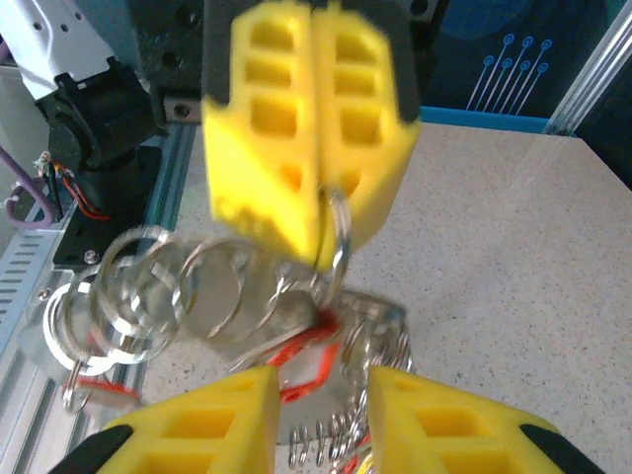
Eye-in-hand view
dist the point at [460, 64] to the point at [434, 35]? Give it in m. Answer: 0.648 m
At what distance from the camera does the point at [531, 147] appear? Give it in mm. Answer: 684 mm
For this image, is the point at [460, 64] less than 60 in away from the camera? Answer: Yes
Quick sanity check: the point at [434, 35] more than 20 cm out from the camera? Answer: No
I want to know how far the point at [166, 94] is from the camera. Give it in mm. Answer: 137 mm
